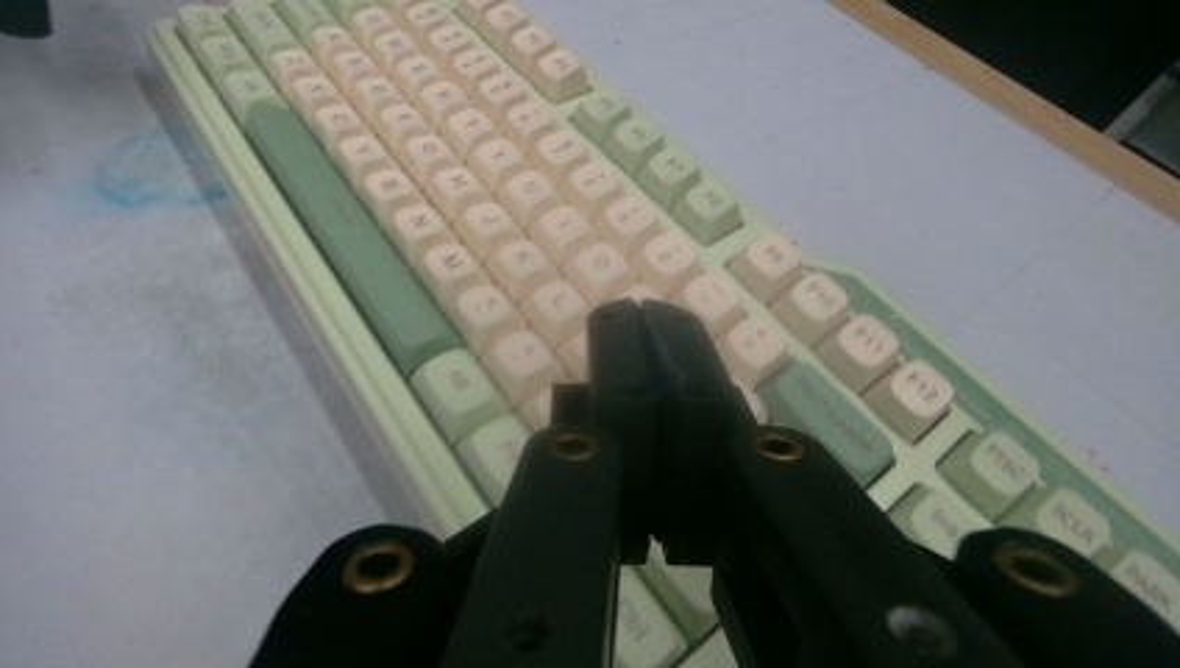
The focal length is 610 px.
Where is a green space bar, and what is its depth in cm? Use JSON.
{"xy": [407, 324], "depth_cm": 16.4}
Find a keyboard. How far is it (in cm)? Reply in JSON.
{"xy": [474, 201], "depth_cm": 19.6}
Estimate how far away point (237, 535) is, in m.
0.152
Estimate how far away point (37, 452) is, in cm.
15.6
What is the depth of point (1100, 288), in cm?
26.7
